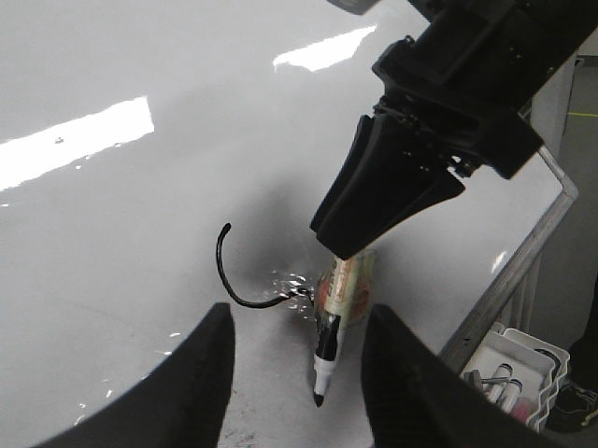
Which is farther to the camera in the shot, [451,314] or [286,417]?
[451,314]

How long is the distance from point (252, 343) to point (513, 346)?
0.42 meters

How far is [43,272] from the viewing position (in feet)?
0.73

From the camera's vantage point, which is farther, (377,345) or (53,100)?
(53,100)

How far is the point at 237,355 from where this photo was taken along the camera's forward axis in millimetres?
258

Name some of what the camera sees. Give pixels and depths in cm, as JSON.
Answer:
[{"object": "white tray", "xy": [509, 369], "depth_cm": 53.5}, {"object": "marker", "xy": [329, 358], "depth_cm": 27.0}]

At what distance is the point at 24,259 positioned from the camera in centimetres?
22.1

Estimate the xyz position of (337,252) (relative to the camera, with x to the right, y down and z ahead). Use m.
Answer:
(0.020, 0.025, 0.240)

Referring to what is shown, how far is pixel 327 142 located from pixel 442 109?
18.8 cm

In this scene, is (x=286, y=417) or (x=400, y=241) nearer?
(x=286, y=417)

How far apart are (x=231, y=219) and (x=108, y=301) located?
8.8cm

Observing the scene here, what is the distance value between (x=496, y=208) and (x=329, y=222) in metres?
0.30

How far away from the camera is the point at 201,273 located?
0.874 ft

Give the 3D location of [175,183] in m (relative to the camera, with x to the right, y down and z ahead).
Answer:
(-0.076, -0.013, 0.281)

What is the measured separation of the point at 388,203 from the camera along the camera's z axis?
8.84 inches

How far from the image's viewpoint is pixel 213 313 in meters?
0.10

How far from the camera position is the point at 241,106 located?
1.108ft

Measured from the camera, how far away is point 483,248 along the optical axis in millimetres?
430
